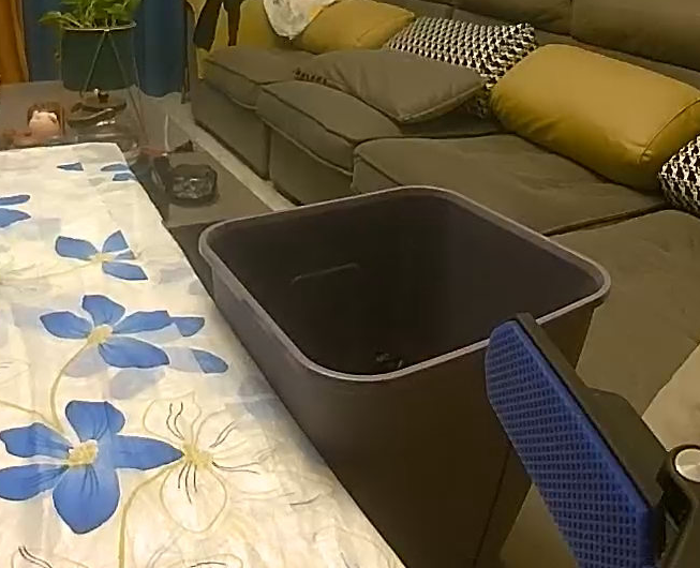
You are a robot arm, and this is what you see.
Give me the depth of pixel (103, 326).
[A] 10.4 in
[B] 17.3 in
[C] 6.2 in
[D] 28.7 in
B
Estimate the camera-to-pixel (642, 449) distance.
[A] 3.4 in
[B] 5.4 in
A
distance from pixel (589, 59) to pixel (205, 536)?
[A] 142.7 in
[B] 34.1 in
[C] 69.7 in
C
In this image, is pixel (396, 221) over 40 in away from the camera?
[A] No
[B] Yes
A
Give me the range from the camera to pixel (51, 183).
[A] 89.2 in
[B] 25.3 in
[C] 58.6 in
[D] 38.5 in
B
